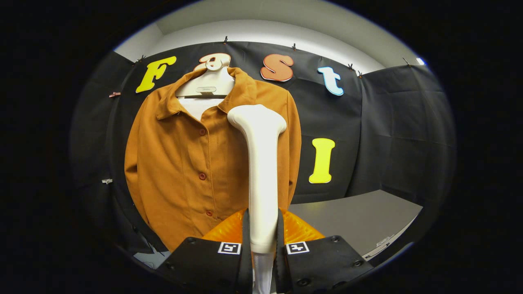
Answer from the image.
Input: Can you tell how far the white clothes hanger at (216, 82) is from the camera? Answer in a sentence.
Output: It's about 25.2 centimetres away.
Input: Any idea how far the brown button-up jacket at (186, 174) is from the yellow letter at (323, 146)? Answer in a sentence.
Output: My estimate is 71.7 centimetres.
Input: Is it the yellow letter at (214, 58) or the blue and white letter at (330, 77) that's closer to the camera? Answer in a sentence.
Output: The yellow letter is the nearer one.
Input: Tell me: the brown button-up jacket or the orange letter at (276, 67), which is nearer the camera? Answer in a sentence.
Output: I'd say the brown button-up jacket.
